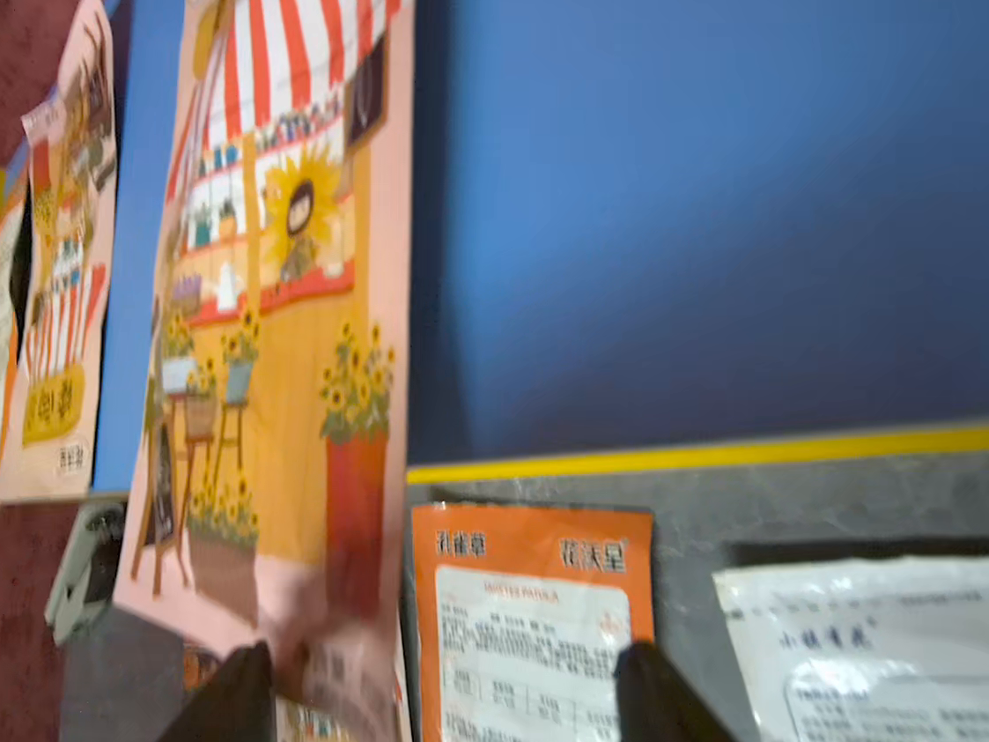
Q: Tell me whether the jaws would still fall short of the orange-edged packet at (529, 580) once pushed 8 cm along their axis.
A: yes
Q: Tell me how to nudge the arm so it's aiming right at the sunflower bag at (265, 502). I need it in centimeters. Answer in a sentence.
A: The offset is 3.1 cm left and 1.7 cm up.
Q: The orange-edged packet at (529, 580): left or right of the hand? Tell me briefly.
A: Easy: right.
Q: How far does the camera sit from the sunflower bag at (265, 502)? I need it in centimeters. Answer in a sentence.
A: It's 10.6 cm away.
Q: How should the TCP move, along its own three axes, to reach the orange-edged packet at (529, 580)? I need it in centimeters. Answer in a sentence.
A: In gripper coordinates, the offset from the fingertips to the orange-edged packet at (529, 580) is 3.6 cm right, 9.3 cm down and 10.6 cm forward.
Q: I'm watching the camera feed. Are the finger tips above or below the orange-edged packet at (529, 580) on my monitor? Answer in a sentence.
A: The finger tips appear below the orange-edged packet at (529, 580) in the picture.
